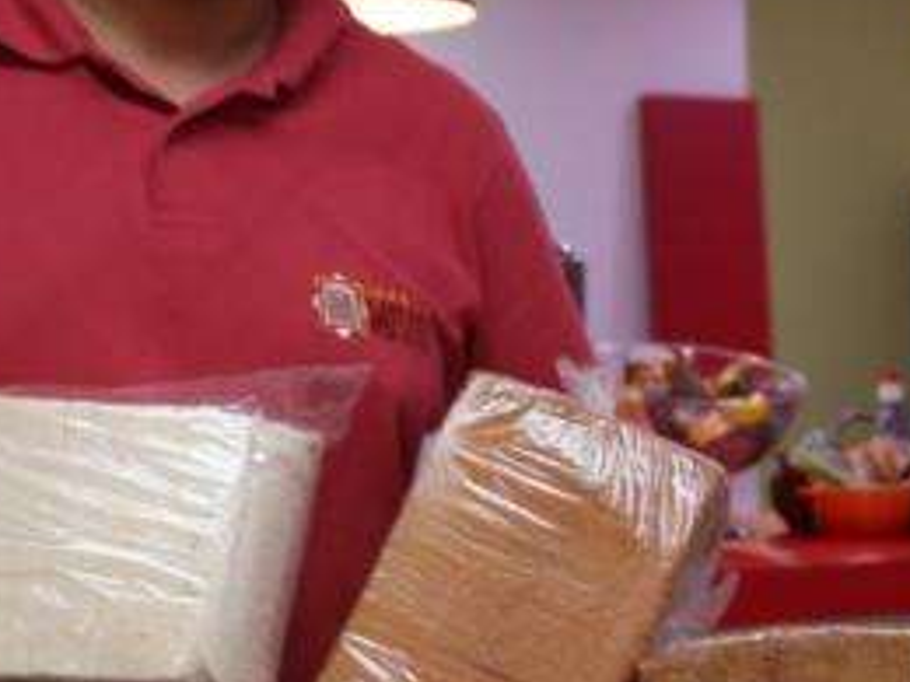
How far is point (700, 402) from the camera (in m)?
2.799
